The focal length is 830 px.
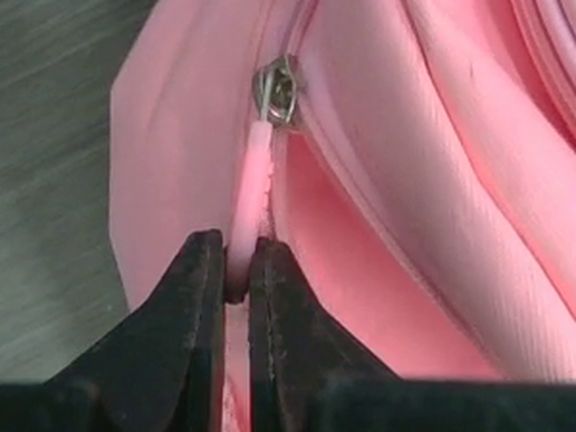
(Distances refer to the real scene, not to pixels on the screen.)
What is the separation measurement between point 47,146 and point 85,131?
0.015m

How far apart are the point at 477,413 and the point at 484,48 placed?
10.0 cm

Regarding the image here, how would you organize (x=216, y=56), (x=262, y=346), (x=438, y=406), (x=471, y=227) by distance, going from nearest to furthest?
1. (x=438, y=406)
2. (x=262, y=346)
3. (x=471, y=227)
4. (x=216, y=56)

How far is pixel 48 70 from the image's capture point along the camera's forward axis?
29.7 cm

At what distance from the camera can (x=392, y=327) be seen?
16.3 cm

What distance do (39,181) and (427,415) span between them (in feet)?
0.938

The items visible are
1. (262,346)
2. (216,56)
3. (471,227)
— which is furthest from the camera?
(216,56)

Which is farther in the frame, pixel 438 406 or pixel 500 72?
pixel 500 72

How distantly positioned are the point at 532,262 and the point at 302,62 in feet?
0.157

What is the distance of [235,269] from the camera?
0.129 meters

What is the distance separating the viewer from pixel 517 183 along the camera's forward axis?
0.123 metres

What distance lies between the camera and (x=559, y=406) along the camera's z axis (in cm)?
3.5

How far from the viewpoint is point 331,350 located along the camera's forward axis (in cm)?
9.3

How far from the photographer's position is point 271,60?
0.460 feet

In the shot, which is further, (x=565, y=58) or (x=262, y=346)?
(x=565, y=58)

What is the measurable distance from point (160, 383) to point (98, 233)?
0.237 metres

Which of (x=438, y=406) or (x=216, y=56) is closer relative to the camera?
(x=438, y=406)

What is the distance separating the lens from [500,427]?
0.034 m

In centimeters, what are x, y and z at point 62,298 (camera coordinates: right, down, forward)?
(-8.5, 3.1, 31.2)

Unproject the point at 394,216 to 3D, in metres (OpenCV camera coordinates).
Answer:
(0.016, 0.000, 0.129)

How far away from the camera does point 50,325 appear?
0.312 meters

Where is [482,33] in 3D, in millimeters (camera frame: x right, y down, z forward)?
(30, -28, 127)

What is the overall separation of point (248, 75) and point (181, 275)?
43 millimetres
